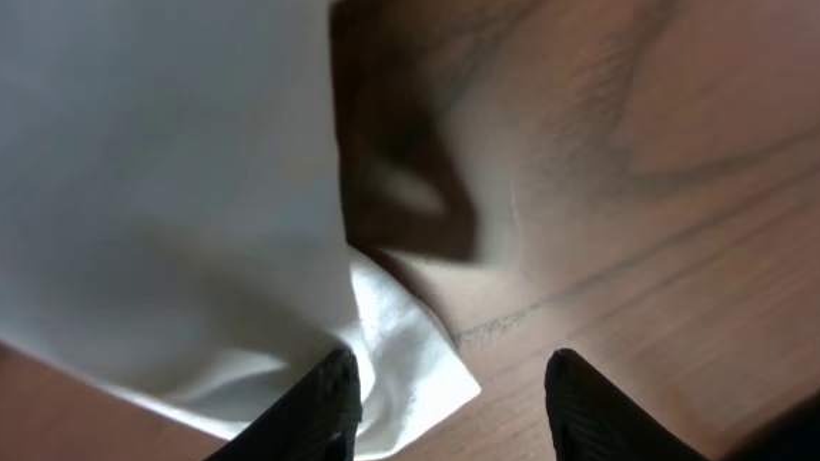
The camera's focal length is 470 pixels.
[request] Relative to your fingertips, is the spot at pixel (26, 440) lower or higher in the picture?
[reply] lower
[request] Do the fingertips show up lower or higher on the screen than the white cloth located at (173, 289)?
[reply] lower
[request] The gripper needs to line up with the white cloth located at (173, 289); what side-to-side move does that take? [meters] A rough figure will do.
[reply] 0.05m to the left
